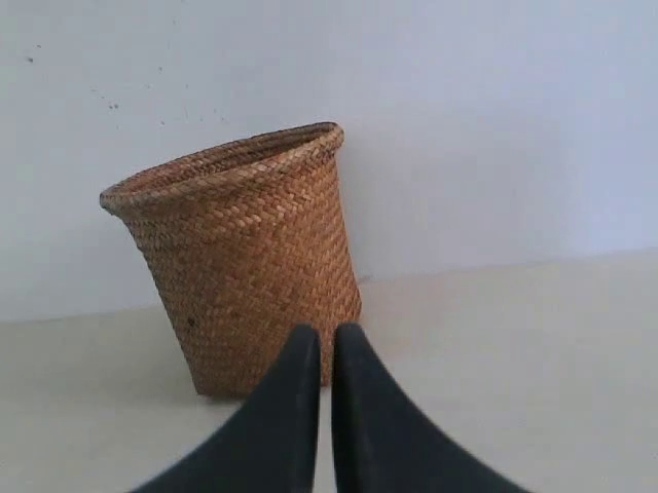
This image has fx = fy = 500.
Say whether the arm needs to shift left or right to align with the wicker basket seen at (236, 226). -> left
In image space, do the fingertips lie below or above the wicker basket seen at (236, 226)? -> below
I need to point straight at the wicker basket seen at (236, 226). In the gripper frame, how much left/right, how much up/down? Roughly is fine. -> left 7 centimeters and down 8 centimeters
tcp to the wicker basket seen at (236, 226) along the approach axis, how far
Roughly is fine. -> about 31 centimeters
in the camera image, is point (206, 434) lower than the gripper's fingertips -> yes
